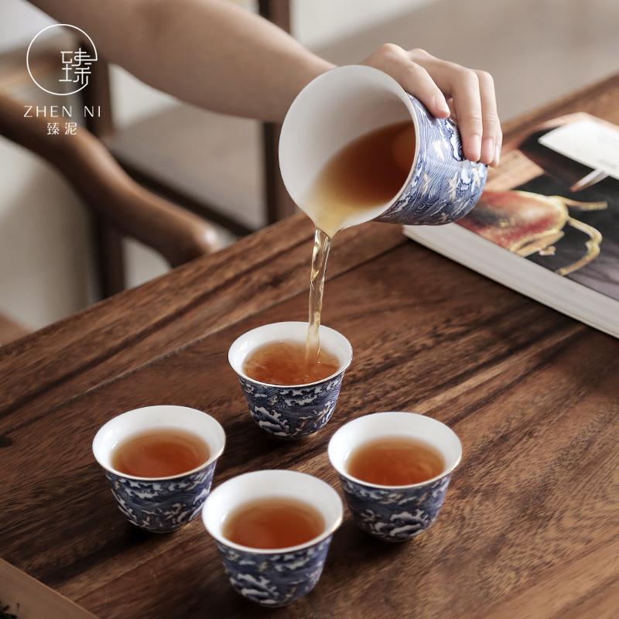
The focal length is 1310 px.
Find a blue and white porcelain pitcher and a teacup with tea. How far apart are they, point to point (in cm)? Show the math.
Blue and white porcelain pitcher: pixel (367, 113), depth ≈ 75.7 cm
Teacup with tea: pixel (273, 532), depth ≈ 62.5 cm
Offset in the image plane ≈ 22.5 cm
Depth offset = 75.7 - 62.5 = 13.2 cm
Straight-line distance = sqrt(offset in the image plane^2 + depth offset^2) = sqrt(22.5^2 + 13.2^2) = 26.1 cm
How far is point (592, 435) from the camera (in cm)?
72.6
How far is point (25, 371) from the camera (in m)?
0.776
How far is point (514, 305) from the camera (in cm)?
83.5
